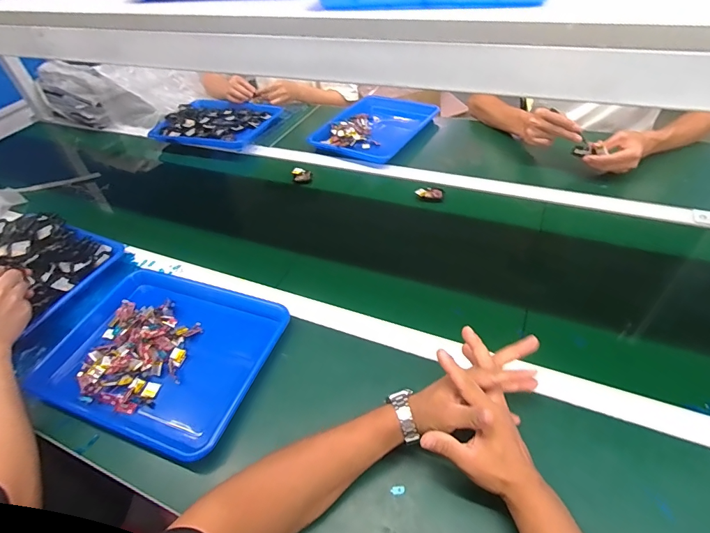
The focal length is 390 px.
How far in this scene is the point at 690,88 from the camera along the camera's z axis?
0.907ft

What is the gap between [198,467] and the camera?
48.0cm

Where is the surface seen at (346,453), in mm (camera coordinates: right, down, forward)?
(-9, 203, 426)

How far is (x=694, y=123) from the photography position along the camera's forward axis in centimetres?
83.0

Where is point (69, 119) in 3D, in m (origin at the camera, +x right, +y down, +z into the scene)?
(-0.890, -0.458, 1.220)

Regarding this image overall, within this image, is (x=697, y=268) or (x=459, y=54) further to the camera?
(x=697, y=268)

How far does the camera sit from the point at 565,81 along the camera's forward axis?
0.986 feet

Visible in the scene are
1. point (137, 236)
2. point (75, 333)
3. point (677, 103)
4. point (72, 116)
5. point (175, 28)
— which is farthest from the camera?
point (72, 116)

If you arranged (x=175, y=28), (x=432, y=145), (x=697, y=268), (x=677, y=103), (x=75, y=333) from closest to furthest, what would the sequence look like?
(x=677, y=103)
(x=175, y=28)
(x=75, y=333)
(x=697, y=268)
(x=432, y=145)

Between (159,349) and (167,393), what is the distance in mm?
70

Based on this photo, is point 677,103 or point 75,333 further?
point 75,333

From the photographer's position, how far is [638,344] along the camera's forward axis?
21.03 inches

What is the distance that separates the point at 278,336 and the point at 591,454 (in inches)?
16.92

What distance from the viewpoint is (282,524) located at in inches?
15.65

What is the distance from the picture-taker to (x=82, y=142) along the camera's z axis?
1268 mm

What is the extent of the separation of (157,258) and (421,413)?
0.583 meters

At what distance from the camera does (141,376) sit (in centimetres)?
56.4

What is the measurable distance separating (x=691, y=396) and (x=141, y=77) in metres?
1.436

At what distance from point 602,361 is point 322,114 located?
966 millimetres

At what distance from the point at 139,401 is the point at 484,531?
0.463 m

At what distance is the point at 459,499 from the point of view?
1.444ft

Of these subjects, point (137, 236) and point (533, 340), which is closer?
point (533, 340)

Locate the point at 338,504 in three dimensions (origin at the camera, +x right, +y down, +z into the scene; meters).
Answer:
(-0.019, 0.268, 0.442)
